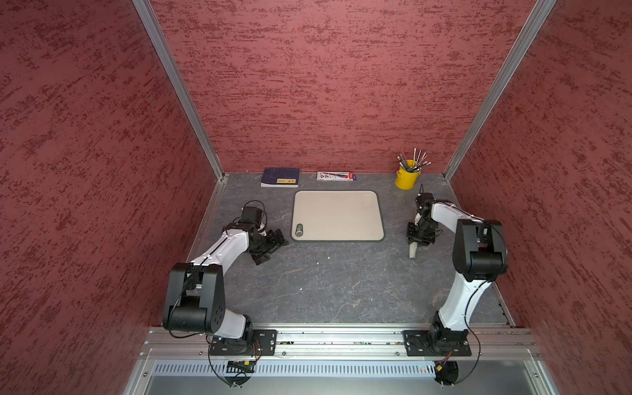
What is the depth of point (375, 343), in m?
0.770
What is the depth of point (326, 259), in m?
0.944
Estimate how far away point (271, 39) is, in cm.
78.9
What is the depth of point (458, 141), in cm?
111.7
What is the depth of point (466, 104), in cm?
97.7
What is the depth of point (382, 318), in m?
0.805
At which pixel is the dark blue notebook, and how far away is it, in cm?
(271, 177), 120.9 cm
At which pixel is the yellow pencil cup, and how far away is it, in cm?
(406, 179), 114.1 cm
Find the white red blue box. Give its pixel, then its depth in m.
(328, 175), 1.202 m
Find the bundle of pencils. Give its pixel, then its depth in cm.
(419, 160), 110.6 cm
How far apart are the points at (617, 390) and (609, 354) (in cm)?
7.6
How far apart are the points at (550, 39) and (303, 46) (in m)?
0.753
